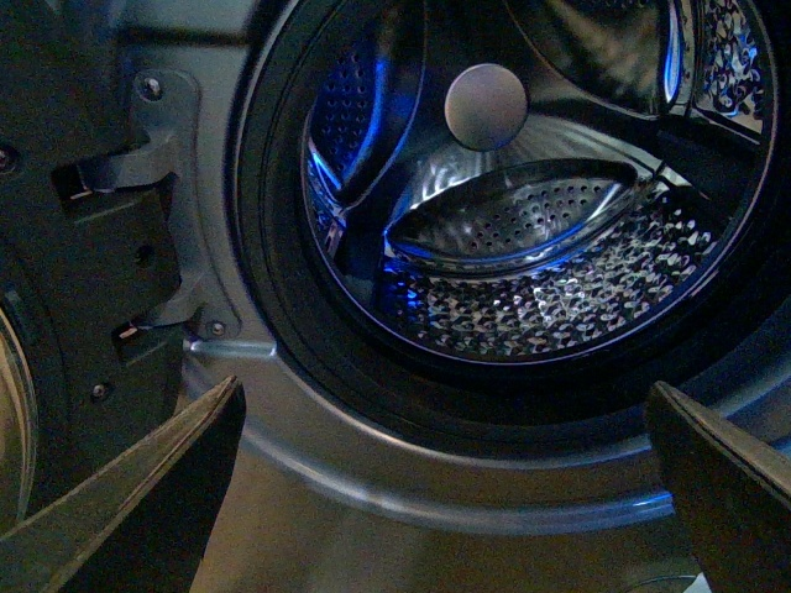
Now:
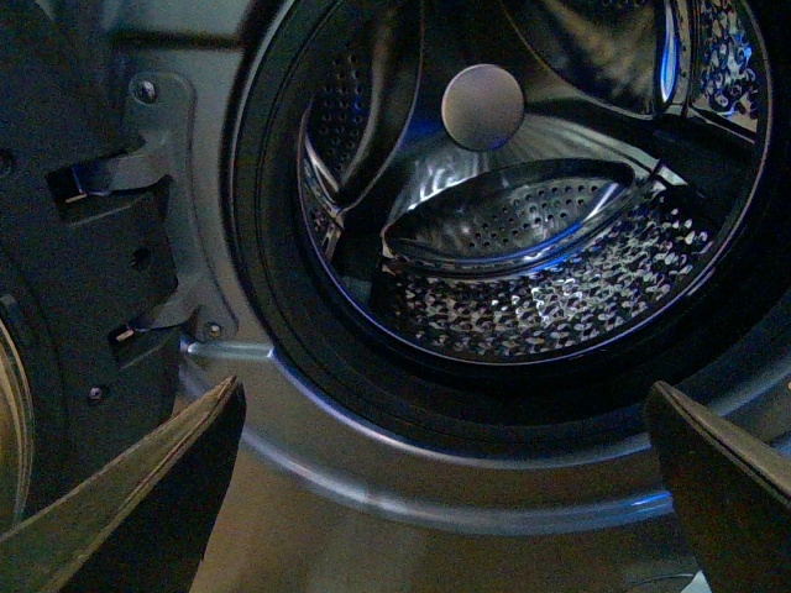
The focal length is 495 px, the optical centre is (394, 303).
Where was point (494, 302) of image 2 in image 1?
[497, 301]
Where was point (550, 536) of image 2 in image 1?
[552, 537]
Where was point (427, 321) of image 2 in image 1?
[429, 321]
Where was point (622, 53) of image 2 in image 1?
[626, 54]
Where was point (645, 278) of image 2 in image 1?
[648, 279]
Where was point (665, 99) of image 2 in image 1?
[669, 99]
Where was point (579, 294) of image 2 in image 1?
[581, 294]
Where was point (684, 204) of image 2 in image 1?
[687, 205]
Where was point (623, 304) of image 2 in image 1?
[625, 305]
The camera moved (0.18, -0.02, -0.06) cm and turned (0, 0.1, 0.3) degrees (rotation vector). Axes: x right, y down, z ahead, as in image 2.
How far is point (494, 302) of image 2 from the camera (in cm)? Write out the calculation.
Match in image 1: (497, 301)
Lens distortion: small
Corrected for the turn = (497, 301) rotated by (0, -0.1, -0.3) degrees = (496, 300)
Parallax in x = 496 - 494 = 2 px, too small to triangulate
Depth ≈ 68.7 cm
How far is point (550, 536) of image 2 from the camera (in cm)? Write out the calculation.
Match in image 1: (552, 537)
Lens distortion: small
Corrected for the turn = (552, 537) rotated by (0, -0.1, -0.3) degrees = (552, 536)
Parallax in x = 552 - 550 = 2 px, too small to triangulate
Depth ≈ 40.4 cm
